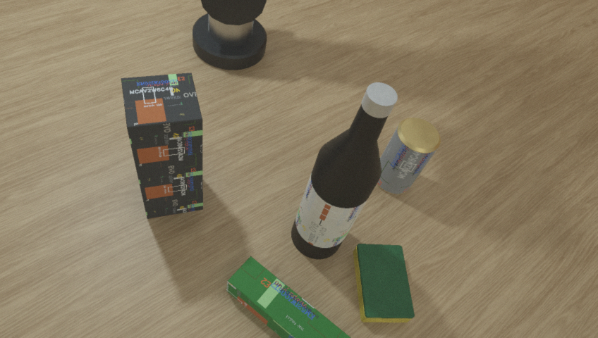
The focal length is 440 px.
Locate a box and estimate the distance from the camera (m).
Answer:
[166, 141], 0.498 m

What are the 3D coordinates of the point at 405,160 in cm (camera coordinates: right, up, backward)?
(15.6, 1.2, -65.1)

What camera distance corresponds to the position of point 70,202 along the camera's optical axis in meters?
0.620

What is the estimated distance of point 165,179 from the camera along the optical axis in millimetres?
557

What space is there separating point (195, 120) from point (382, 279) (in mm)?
331

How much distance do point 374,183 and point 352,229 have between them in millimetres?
195

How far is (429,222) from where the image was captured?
2.315 feet

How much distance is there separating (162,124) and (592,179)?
781 mm

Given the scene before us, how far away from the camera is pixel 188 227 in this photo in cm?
63.0

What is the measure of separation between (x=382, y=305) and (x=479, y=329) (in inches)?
5.96

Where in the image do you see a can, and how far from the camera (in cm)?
(407, 154), 64.0 cm

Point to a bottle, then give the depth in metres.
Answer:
(343, 178), 0.478 metres

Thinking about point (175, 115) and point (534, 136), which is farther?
point (534, 136)

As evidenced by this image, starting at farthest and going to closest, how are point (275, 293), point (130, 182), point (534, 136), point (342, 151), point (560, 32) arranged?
point (560, 32) → point (534, 136) → point (130, 182) → point (275, 293) → point (342, 151)

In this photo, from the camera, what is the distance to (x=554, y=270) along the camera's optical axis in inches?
27.38

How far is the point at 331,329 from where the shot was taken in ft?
1.785

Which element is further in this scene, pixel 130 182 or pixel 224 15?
pixel 224 15

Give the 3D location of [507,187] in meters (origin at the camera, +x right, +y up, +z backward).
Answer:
(0.366, -0.033, -0.776)

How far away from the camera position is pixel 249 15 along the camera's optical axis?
735 millimetres

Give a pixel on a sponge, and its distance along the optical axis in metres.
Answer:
[382,284], 0.603 metres

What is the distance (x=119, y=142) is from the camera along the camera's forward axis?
69.0 cm
